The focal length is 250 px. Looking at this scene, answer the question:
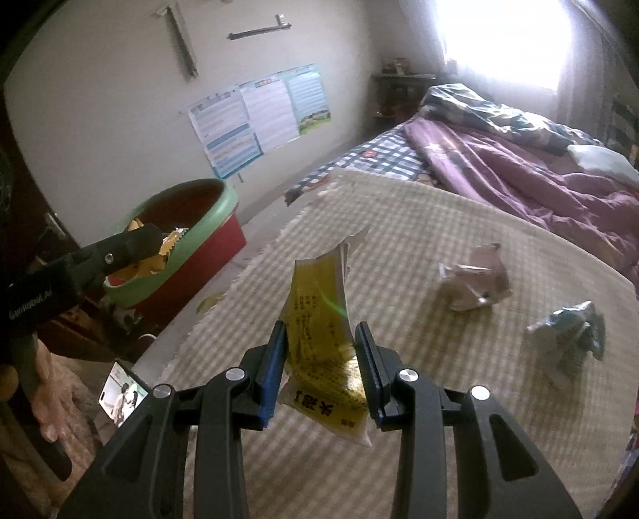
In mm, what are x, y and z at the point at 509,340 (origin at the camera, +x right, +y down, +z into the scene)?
(161, 61, 157)

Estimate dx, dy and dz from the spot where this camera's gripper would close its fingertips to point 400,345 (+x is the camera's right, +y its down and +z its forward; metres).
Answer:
(0.063, 0.025, 0.053)

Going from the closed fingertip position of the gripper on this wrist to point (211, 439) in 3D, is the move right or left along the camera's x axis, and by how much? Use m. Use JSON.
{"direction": "left", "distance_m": 0.028}

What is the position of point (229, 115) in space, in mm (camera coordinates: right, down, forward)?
(-589, -1003, 1299)

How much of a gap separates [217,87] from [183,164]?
0.546m

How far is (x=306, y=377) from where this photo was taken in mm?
99

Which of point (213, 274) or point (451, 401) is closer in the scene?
point (451, 401)

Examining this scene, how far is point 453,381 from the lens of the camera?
15.2 centimetres

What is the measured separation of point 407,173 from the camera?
0.947 m

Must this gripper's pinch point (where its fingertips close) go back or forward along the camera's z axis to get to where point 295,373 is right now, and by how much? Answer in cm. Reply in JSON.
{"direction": "back", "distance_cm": 2.7}

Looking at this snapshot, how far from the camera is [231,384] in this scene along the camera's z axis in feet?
0.226

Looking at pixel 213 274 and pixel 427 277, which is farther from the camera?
pixel 213 274

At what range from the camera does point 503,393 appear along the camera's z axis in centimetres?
13.1

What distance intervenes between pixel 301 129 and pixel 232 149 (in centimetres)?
63.7

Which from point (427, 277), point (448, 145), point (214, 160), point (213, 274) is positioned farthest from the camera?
point (214, 160)

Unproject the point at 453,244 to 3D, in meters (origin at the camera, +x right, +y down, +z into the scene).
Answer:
(0.144, -0.026, 0.235)

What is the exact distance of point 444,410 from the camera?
6.1 cm

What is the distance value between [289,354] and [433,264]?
17.8 cm

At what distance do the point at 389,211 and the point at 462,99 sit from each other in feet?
5.325

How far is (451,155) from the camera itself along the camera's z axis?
0.930m

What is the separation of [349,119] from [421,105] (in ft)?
3.188

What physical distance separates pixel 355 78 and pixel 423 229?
244.4 cm

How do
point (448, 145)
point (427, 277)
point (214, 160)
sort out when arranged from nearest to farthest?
point (427, 277) < point (448, 145) < point (214, 160)

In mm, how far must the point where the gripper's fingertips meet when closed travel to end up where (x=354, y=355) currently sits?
31

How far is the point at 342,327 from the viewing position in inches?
4.02

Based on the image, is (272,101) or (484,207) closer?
(484,207)

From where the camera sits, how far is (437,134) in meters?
1.075
